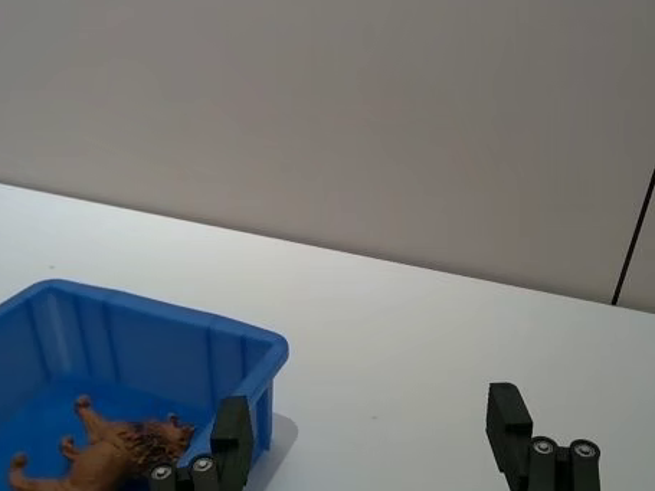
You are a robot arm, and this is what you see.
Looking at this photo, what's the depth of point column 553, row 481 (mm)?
130 mm.
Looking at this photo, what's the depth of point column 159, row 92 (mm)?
589 mm.
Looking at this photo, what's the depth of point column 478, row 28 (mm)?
461 mm.
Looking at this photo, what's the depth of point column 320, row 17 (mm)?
503 mm.
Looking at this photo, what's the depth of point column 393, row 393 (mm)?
396 mm.
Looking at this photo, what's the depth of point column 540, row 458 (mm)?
136 mm.
